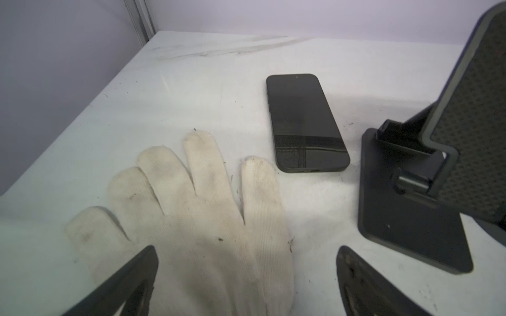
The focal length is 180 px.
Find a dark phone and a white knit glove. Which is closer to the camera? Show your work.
Dark phone: at (306, 123), depth ≈ 20.7 cm
White knit glove: at (208, 224), depth ≈ 13.5 cm
Compare the depths: 13.5 < 20.7
Answer: white knit glove
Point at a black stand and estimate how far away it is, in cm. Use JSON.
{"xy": [410, 235], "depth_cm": 13.1}
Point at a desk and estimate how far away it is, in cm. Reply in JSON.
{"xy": [164, 95], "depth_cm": 24.4}
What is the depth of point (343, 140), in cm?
19.5
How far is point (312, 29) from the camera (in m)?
0.37
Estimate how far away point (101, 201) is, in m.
0.15
